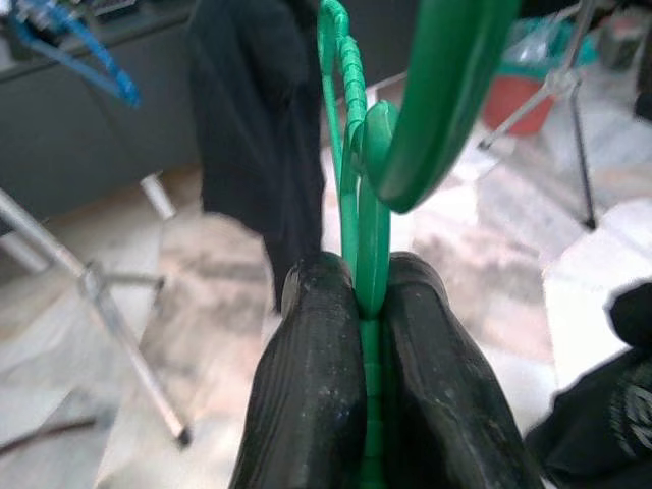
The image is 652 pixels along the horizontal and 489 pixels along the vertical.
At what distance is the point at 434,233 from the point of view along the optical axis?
3.527 feet

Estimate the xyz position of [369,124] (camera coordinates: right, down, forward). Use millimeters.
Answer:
(7, -20, 70)

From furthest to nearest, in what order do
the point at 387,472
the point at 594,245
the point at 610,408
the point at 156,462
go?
the point at 594,245
the point at 156,462
the point at 610,408
the point at 387,472

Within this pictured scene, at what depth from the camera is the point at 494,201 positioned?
3.689 feet

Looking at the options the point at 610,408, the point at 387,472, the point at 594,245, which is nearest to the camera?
the point at 387,472

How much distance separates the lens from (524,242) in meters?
1.02

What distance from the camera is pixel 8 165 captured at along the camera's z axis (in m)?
0.89

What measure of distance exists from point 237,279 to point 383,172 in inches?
40.77

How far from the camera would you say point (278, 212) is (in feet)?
1.81

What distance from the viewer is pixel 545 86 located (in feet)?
3.16

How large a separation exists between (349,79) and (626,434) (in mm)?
543

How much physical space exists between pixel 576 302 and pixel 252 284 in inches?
29.67

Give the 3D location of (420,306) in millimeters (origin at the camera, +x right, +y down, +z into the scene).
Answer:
(15, 10, 69)

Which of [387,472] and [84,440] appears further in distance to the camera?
[84,440]

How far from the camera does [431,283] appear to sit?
0.248 feet

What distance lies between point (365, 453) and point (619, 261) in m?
1.11

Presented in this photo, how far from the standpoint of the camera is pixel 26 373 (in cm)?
96.2

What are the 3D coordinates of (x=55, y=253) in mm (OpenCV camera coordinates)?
(-436, 14, 649)

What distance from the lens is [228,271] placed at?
1.09 m

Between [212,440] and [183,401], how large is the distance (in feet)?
0.36

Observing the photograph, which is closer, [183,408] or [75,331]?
[183,408]

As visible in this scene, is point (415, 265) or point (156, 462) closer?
point (415, 265)

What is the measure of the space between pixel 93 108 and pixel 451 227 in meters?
0.89
